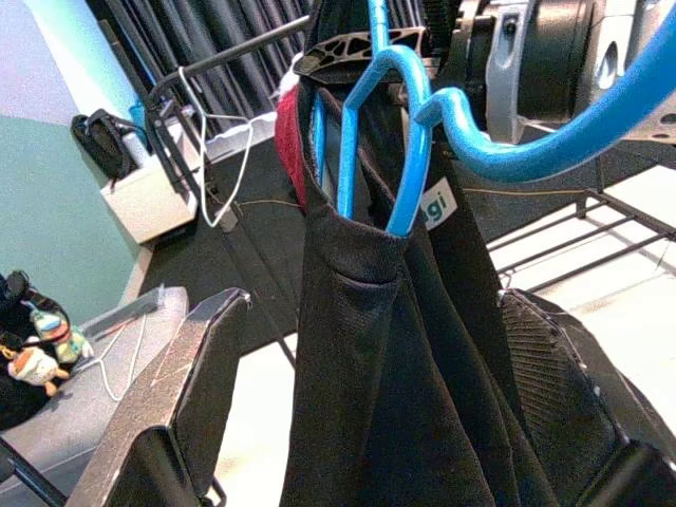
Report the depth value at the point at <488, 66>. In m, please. 0.166 metres
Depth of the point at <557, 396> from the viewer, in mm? 80 millimetres
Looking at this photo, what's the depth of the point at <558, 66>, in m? 0.155 metres
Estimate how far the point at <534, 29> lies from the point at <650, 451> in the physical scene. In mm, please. 148 millimetres
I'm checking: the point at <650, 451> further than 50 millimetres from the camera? yes
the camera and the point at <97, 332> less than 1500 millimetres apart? yes
